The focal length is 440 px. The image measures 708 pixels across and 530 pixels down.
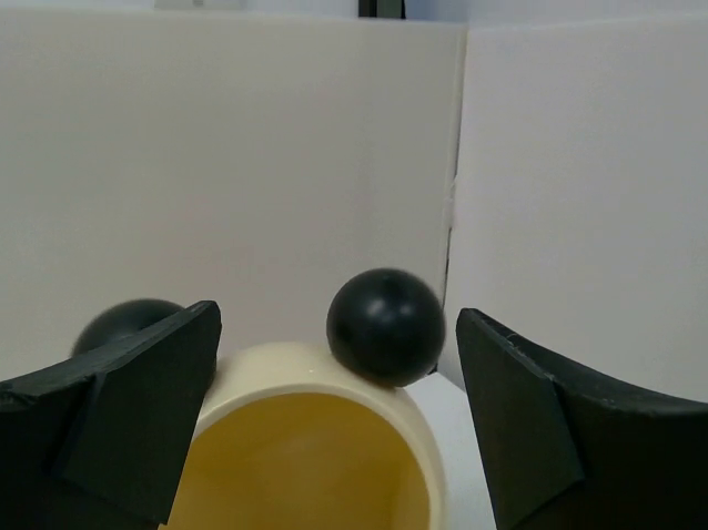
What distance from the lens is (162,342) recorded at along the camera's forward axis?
0.108 meters

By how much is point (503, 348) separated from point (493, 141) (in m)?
0.560

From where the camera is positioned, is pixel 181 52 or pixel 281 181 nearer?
pixel 181 52

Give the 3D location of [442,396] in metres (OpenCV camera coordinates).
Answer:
(0.147, 0.219, 0.723)

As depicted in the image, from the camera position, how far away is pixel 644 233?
463 mm

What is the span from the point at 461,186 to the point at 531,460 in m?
0.627

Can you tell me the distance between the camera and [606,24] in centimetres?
45.3

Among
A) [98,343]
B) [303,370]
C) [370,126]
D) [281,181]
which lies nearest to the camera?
[98,343]

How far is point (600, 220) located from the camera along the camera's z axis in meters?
0.500

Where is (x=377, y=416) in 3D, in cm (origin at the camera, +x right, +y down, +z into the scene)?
(1.3, 8.4, 24.0)

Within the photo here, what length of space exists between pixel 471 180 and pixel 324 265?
0.846 ft

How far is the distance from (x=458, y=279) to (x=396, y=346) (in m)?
0.518

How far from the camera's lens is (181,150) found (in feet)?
1.511

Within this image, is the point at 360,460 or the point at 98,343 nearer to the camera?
the point at 98,343

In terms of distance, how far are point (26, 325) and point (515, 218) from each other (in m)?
0.594

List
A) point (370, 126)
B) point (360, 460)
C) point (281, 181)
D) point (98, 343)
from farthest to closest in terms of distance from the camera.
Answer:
1. point (370, 126)
2. point (281, 181)
3. point (360, 460)
4. point (98, 343)

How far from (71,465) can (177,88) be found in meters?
0.446

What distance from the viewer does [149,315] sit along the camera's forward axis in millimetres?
212

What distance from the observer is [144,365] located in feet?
0.324

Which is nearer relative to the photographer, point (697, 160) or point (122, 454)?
point (122, 454)

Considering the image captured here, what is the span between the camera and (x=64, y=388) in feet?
0.243

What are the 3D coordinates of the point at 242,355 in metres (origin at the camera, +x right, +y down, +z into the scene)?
(-0.064, 0.052, 0.251)

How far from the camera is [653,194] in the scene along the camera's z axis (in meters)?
0.447
